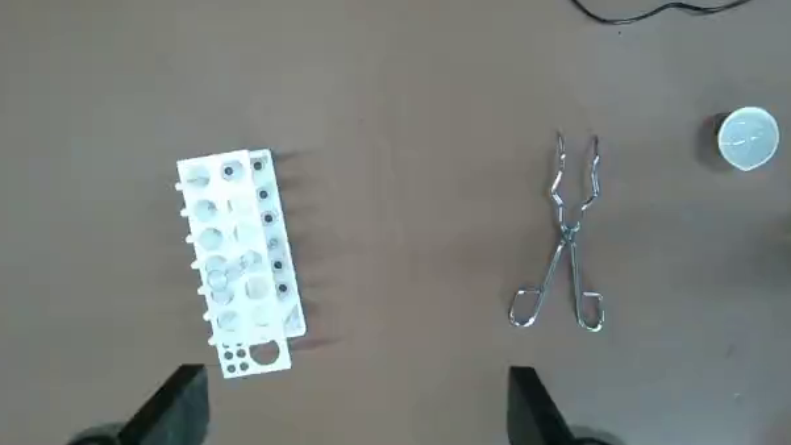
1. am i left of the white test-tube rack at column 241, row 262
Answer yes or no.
no
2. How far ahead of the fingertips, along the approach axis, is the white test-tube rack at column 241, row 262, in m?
roughly 0.336 metres
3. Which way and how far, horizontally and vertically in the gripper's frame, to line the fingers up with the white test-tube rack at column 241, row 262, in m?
left 0.141 metres, then down 0.046 metres
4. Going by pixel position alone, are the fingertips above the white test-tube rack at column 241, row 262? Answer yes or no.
no
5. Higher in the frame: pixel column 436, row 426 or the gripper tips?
the gripper tips
